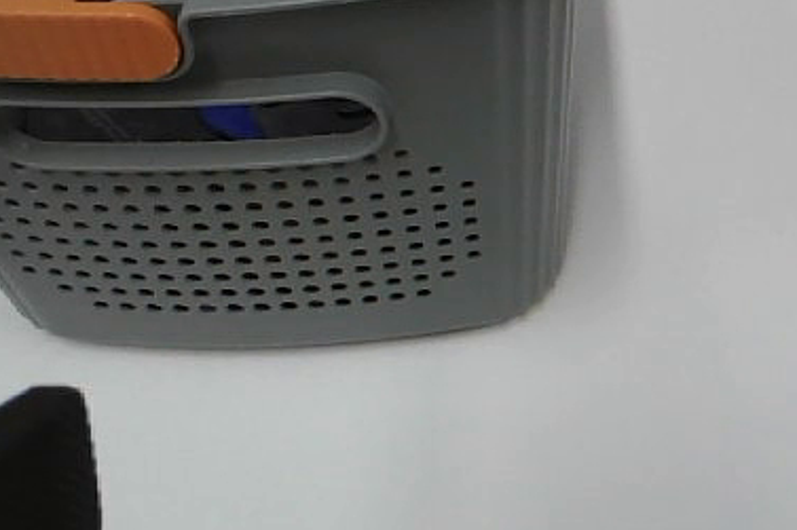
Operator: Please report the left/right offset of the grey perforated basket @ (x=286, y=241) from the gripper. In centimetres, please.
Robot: Left 7.5 centimetres.
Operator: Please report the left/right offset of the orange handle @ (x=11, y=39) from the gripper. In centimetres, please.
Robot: Left 13.0 centimetres.
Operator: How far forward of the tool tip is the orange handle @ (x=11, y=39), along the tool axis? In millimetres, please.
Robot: Around 175 millimetres.
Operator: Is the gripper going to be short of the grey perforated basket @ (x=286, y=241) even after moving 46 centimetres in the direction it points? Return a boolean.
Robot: False
